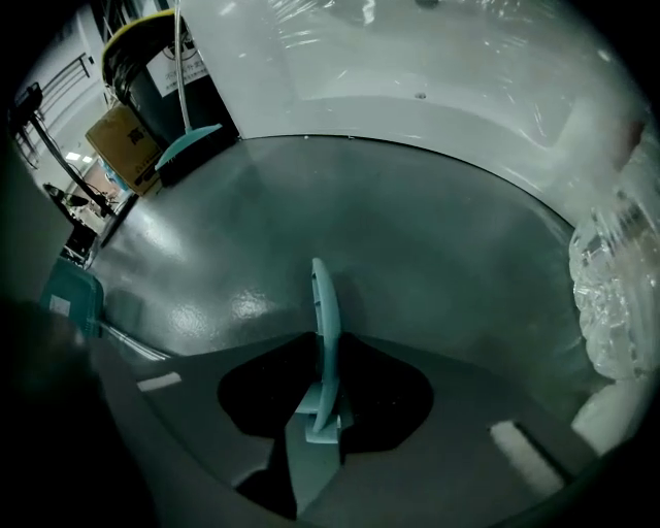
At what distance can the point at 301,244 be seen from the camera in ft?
0.528

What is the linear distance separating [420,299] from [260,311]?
0.141 metres

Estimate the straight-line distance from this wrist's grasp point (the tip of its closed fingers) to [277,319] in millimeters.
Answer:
46

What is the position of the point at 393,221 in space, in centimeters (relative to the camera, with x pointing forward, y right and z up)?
(15.6, 6.6, 4.3)

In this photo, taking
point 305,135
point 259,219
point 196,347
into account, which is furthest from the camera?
point 305,135

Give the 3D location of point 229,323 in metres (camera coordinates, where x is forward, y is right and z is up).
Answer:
(0.133, -0.101, -0.061)

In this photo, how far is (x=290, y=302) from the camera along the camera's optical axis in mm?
134

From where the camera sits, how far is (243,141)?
1.237 ft

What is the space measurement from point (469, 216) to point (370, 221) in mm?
121

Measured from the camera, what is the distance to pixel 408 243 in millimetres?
142

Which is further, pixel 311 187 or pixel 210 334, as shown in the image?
pixel 311 187

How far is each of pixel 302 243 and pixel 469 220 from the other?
19.2 centimetres

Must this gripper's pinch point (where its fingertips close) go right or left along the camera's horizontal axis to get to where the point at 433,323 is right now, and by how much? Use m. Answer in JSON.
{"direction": "right", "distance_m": 0.088}

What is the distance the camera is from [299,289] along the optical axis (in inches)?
5.46

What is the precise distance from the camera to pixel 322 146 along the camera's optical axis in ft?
0.843

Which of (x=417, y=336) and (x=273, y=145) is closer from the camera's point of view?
(x=417, y=336)

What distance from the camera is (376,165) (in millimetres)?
205

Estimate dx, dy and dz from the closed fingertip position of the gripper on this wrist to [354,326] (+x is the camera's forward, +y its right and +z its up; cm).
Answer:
(1.1, 2.5, 0.2)

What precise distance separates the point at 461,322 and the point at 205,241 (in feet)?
1.038

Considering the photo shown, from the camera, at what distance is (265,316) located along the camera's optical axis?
13.1 centimetres

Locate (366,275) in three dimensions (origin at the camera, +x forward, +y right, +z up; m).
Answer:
(0.135, 0.031, -0.012)

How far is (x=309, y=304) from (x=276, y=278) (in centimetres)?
4.4

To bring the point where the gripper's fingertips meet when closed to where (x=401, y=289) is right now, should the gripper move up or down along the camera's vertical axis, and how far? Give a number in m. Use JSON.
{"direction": "up", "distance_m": 0.030}

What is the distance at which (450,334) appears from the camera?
0.327 ft

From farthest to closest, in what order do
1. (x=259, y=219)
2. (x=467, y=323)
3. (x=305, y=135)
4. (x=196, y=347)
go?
(x=305, y=135), (x=259, y=219), (x=196, y=347), (x=467, y=323)

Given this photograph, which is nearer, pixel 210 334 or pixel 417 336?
pixel 417 336

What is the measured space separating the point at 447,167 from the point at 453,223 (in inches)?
4.61
